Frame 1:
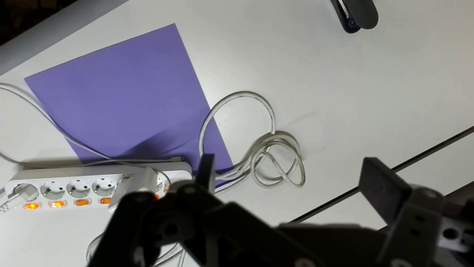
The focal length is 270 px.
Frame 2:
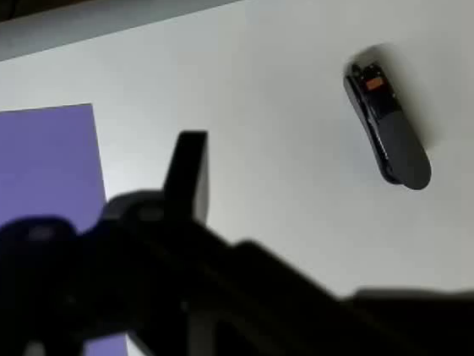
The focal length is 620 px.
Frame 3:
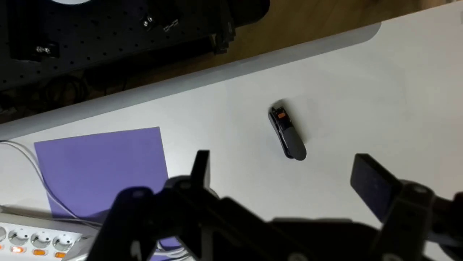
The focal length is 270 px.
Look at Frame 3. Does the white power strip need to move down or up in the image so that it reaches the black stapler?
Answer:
Up
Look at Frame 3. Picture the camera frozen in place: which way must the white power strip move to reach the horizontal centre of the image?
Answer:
Right
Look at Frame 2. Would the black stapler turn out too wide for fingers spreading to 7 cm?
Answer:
No
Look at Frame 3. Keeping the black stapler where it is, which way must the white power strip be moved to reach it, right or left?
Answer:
Right
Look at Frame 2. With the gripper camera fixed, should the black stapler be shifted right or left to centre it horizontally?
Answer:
Left
